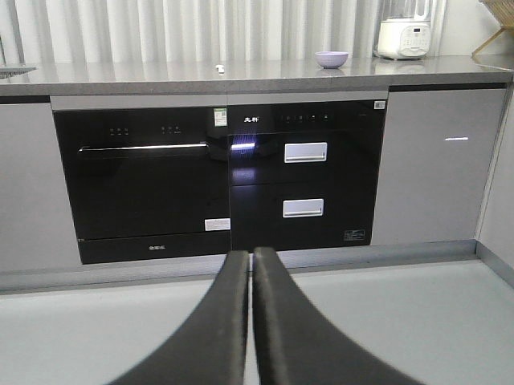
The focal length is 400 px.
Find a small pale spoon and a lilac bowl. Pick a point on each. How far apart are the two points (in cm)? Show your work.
Small pale spoon: at (220, 67), depth ~ 158.6 cm
Lilac bowl: at (331, 58), depth ~ 155.3 cm
Difference in the image plane ~ 43.5 cm
Depth difference = 158.6 - 155.3 = 3.3 cm
Straight-line distance = sqrt(difference in the image plane**2 + depth difference**2) = sqrt(43.5**2 + 3.3**2) = 43.6 cm
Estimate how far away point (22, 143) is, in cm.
136.0
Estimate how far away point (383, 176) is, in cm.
157.9
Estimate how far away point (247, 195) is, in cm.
154.9
